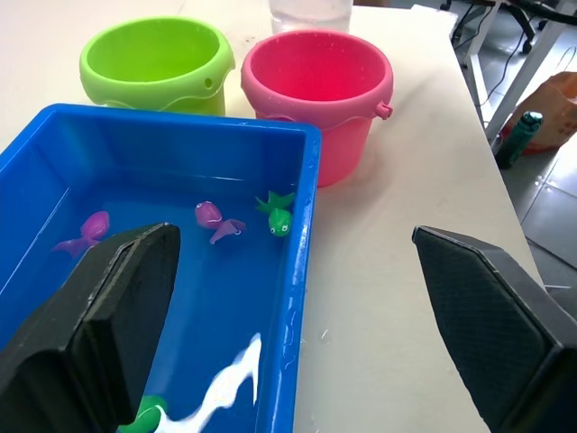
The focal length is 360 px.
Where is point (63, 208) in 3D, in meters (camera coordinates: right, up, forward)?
(-0.159, 0.005, 0.251)

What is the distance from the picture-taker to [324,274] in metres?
0.246

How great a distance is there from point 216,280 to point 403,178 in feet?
0.604

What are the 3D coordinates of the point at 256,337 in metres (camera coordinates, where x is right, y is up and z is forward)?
(-0.018, -0.072, 0.208)

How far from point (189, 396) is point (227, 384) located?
2.0 cm

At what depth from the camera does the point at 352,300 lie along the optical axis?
23.4 centimetres

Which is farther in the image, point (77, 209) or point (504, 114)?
point (504, 114)

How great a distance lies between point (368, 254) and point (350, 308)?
4.6cm

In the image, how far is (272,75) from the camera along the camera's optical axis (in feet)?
0.961

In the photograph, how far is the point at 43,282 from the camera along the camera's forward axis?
0.228 meters

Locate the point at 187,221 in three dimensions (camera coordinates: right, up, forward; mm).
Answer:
(-73, -4, 259)

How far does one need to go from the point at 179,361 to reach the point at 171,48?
260mm

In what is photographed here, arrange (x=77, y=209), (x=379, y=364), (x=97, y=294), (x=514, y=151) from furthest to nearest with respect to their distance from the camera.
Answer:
(x=514, y=151) → (x=77, y=209) → (x=379, y=364) → (x=97, y=294)

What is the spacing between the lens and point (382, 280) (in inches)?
9.63

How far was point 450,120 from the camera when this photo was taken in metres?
0.365

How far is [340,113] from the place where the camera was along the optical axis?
23.1 cm

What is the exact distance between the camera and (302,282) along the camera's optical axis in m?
0.165

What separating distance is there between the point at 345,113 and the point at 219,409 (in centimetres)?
19.0

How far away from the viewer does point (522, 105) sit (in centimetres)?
126.7

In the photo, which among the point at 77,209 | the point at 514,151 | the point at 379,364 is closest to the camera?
the point at 379,364

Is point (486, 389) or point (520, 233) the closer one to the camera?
point (486, 389)

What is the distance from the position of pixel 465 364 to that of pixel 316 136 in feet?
0.559
